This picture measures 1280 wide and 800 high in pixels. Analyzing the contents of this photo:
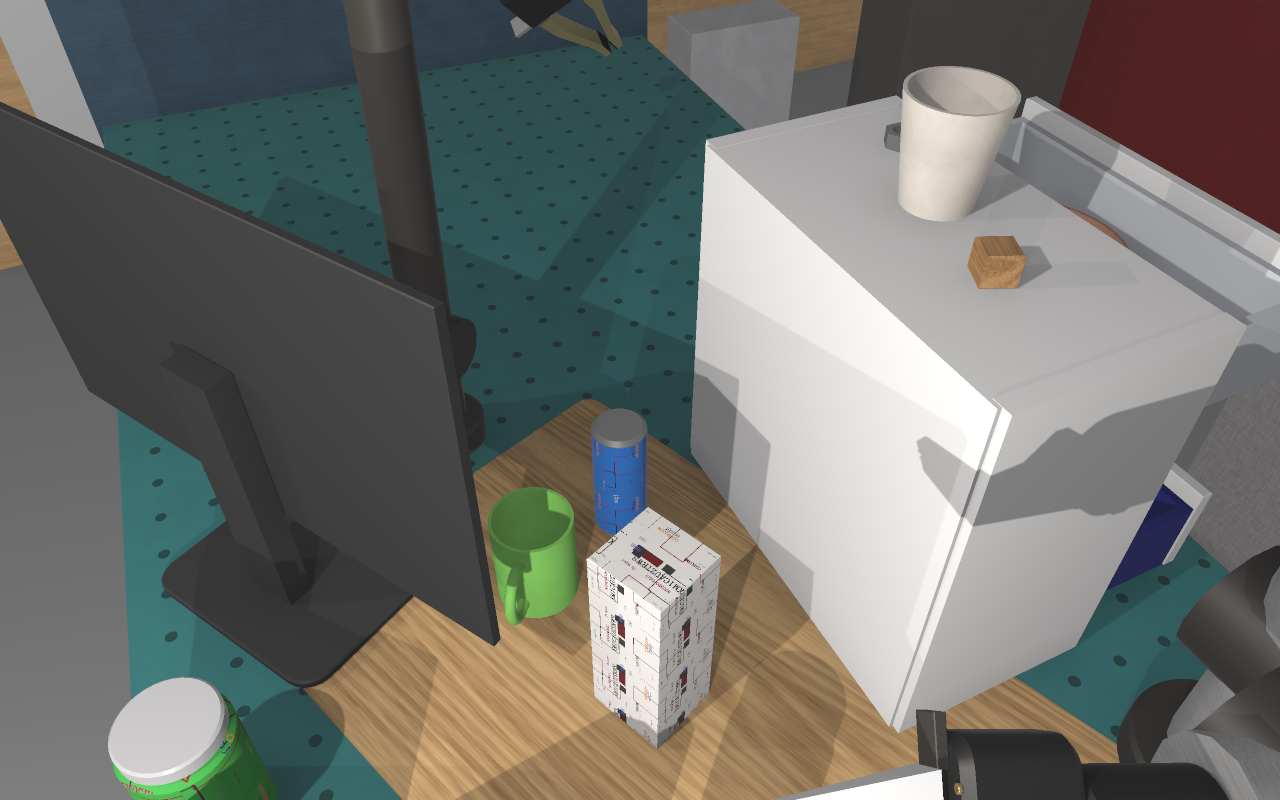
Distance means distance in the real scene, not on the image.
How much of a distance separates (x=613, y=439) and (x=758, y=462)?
13.9 centimetres

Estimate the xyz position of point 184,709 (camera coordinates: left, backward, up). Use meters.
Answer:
(0.321, -0.683, -0.218)

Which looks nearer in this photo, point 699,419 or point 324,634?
point 324,634

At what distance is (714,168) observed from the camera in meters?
0.82

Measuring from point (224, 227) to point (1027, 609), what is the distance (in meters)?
0.66

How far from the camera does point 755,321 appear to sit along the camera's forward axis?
32.78 inches

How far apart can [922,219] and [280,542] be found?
60.8cm

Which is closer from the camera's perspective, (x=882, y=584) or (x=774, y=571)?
(x=882, y=584)

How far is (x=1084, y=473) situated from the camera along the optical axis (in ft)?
2.18

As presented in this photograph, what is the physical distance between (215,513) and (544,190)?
2.342ft

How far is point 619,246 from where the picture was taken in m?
1.37

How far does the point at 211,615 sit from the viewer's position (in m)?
0.90

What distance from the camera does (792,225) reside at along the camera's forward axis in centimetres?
73.0

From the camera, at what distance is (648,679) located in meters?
0.75

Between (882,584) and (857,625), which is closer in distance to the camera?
(882,584)

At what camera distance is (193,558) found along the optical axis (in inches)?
37.32

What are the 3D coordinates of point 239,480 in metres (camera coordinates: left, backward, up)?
(0.327, -0.792, -0.066)
